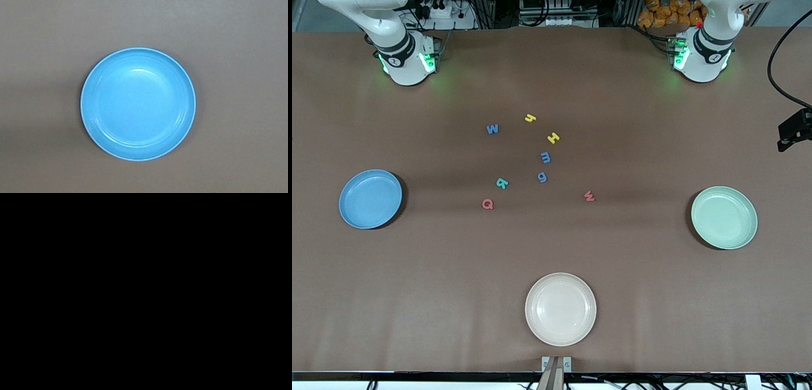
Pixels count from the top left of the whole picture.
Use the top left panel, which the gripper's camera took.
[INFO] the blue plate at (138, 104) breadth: 19.9 cm
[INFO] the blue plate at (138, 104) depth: 61.4 cm
